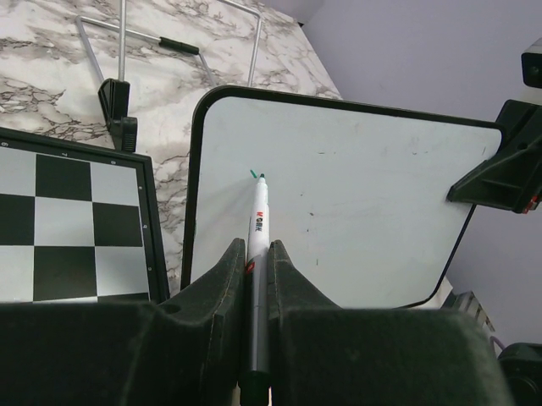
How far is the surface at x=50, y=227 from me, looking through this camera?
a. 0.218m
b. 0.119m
a
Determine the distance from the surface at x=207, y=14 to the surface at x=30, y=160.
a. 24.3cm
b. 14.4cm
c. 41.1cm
c
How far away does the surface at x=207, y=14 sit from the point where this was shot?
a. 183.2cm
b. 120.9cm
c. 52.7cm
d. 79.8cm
c
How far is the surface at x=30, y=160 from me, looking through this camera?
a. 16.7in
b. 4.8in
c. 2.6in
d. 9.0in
d
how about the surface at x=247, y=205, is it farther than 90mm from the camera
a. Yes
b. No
a
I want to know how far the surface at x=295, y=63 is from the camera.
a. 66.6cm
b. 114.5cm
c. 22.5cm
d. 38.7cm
a
